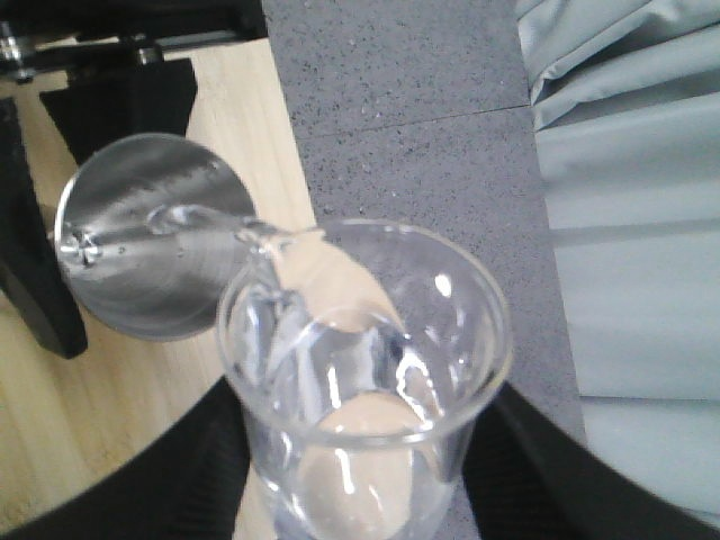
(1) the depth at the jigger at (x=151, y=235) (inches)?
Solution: 5.0 inches
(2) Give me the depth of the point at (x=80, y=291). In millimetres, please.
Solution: 111 millimetres
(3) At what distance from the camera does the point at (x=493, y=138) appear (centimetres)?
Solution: 51.0 centimetres
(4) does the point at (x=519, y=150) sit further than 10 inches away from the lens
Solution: Yes
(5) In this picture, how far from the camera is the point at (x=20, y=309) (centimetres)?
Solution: 14.1 centimetres
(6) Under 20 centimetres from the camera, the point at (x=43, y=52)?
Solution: Yes
